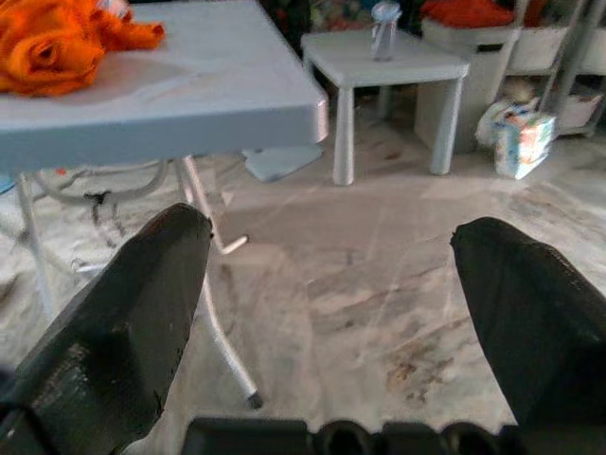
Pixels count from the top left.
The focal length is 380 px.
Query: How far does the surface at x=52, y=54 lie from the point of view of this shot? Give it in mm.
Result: The depth is 362 millimetres.
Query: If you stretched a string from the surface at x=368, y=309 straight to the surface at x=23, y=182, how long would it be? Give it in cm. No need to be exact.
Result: 87 centimetres
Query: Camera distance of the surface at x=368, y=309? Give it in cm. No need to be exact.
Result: Approximately 107 centimetres.
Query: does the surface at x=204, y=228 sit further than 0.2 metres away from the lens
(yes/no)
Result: no
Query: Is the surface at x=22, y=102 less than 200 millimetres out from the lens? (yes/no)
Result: no
